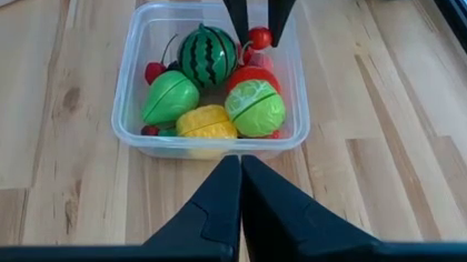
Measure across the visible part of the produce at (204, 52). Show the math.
Actual size ≈ 6.2 cm
Edges: (187, 35), (228, 76)
Size in pixels = √((228 - 187)² + (76 - 35)²) = 58 px
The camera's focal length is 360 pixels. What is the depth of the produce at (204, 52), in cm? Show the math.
Distance from the camera = focal length · actual size / size in pixels = 360 · 6.2 / 58 = 38.5 cm
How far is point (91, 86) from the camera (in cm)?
40.7
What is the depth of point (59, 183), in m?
0.344
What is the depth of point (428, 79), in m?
0.416
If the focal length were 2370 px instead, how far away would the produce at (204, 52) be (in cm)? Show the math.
Distance from the camera = focal length · actual size / size in pixels = 2370 · 6.2 / 58 = 253.3 cm
